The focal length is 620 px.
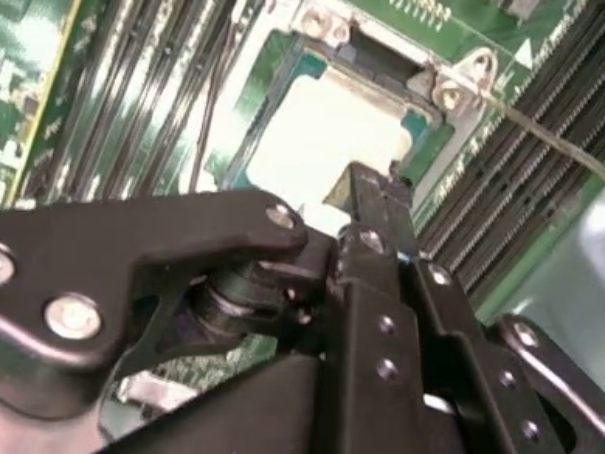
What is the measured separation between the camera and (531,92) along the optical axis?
18.8 cm

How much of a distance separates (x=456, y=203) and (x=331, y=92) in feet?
0.20

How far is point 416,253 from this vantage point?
14.2 cm

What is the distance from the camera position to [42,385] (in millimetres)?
66

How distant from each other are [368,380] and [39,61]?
15.4cm

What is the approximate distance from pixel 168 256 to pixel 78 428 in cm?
2.9

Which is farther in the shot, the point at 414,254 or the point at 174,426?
the point at 414,254

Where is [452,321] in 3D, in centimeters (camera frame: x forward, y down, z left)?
(11.1, 1.7, -2.7)

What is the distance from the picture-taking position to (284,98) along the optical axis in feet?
0.61

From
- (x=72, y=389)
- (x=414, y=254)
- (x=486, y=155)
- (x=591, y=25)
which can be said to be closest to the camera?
(x=72, y=389)

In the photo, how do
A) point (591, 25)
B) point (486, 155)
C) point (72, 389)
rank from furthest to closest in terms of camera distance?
1. point (486, 155)
2. point (591, 25)
3. point (72, 389)

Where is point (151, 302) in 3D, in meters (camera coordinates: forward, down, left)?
(0.097, 0.012, 0.024)

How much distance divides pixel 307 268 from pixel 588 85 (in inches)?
4.92

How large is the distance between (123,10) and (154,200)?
0.322 feet

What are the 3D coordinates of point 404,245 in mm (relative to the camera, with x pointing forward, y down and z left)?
(143, 4, -24)

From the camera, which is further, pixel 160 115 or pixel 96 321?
pixel 160 115

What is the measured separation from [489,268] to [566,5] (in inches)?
3.64

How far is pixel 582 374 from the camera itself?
0.11 metres

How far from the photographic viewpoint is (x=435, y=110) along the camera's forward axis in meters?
0.19

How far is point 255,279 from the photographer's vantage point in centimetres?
10.7

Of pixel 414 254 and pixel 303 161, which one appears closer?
pixel 414 254

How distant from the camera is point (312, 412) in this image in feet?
0.26

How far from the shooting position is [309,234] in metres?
0.13
